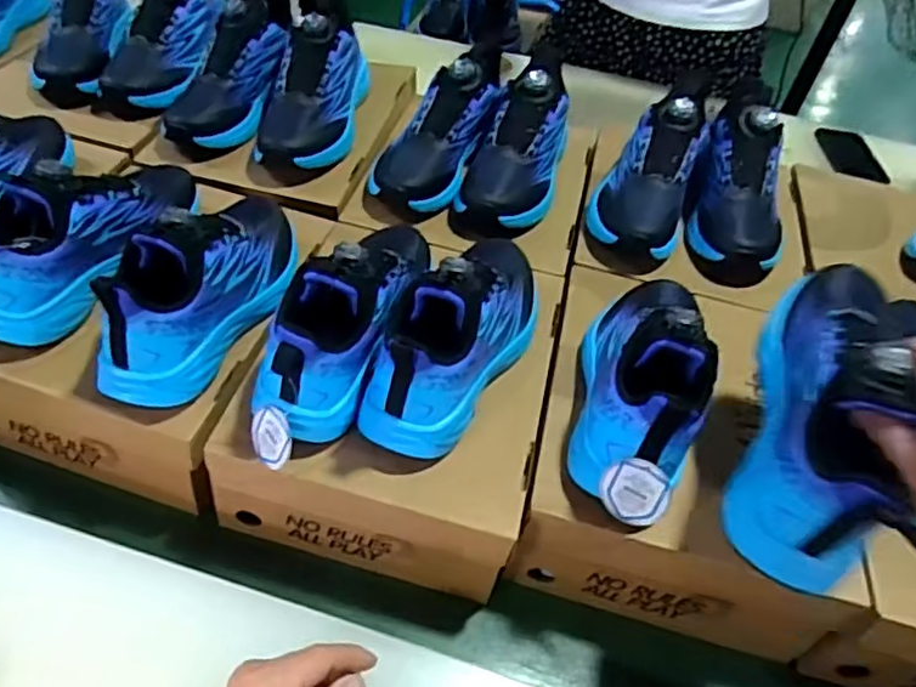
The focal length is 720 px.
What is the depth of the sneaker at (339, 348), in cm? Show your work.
Edge pixels: (402, 225), (293, 441)
Actual size across the line of sight ≈ 20.5 cm
Size in the image = sqrt((402 - 293)^2 + (441 - 225)^2) = 242 px
Depth = focal length * actual size / size in the image = 720 * 20.5 / 242 = 61.0 cm
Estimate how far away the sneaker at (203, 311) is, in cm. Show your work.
Edge pixels: (272, 199), (100, 394)
Actual size across the line of sight ≈ 22.4 cm
Size in the image = sqrt((272 - 100)^2 + (394 - 199)^2) = 260 px
Depth = focal length * actual size / size in the image = 720 * 22.4 / 260 = 62.0 cm
